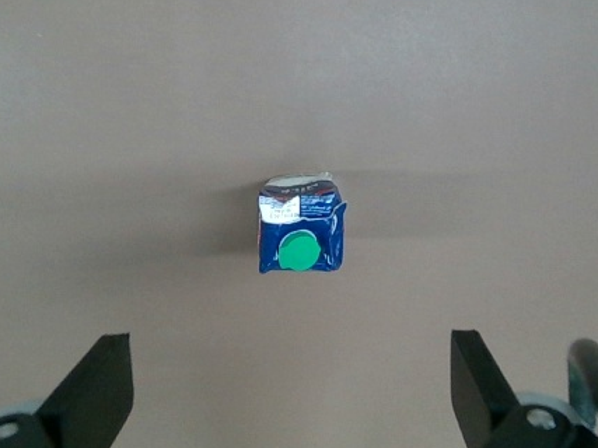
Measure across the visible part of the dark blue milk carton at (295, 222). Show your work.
Real span ≈ 7.3 cm
Edges: (259, 222), (343, 222)
Span in pixels = 343 − 259 = 84 px
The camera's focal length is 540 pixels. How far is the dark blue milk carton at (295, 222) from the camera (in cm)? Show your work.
Distance = focal length × real span ÷ span in pixels = 540 × 7.3 ÷ 84 = 46.9 cm
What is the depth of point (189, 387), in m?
0.661
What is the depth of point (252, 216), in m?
0.639
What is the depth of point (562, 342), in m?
0.661
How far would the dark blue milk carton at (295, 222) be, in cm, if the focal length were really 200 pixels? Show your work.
Distance = focal length × real span ÷ span in pixels = 200 × 7.3 ÷ 84 = 17.4 cm
